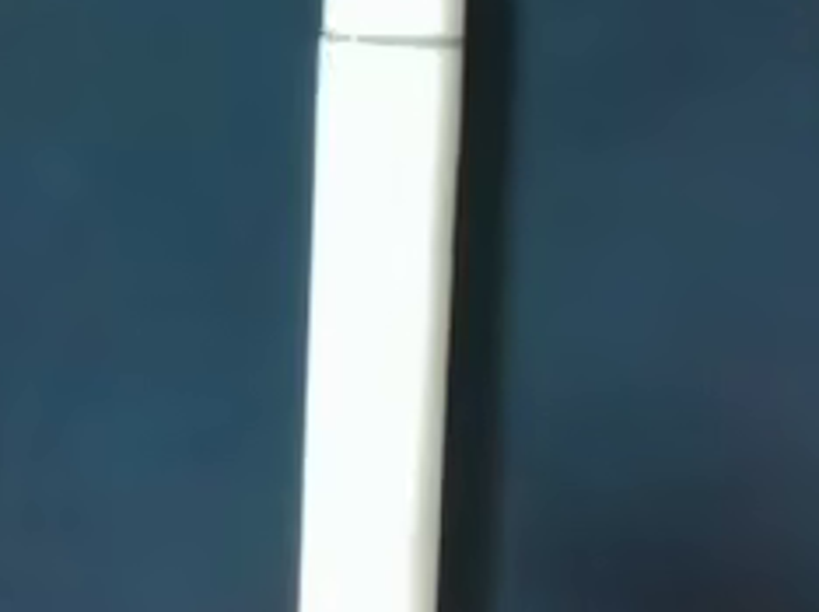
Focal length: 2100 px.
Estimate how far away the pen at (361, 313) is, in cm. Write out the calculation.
Real size ≈ 1.5 cm
Edges: (310, 311), (450, 318)
Size in pixels = √((450 - 310)² + (318 - 311)²) = 140 px
Distance = focal length · real size / size in pixels = 2100 · 1.5 / 140 = 22.5 cm
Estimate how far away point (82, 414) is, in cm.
25.5
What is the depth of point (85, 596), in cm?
25.8
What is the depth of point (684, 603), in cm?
24.7
